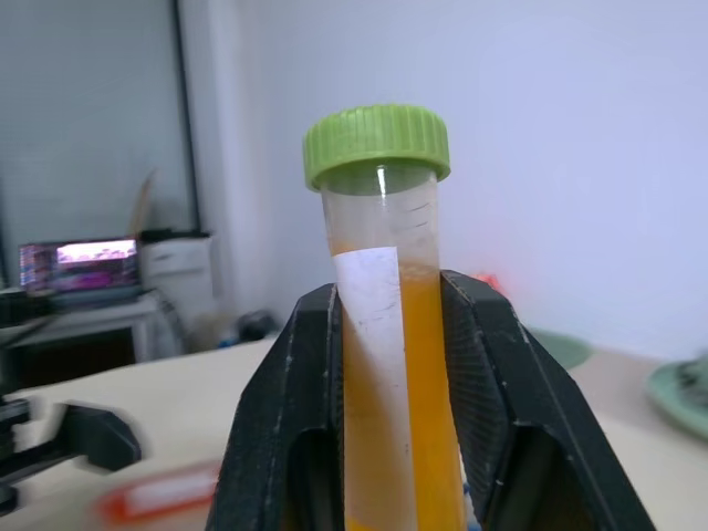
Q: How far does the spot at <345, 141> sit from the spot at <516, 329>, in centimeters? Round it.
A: 5 cm.
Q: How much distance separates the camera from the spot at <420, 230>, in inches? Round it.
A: 3 in.
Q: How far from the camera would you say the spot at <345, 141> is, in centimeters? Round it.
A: 9 cm.
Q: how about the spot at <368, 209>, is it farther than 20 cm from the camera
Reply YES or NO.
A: NO.
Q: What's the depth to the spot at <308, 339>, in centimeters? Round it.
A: 7 cm.
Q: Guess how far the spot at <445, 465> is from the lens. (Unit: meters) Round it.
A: 0.09 m.
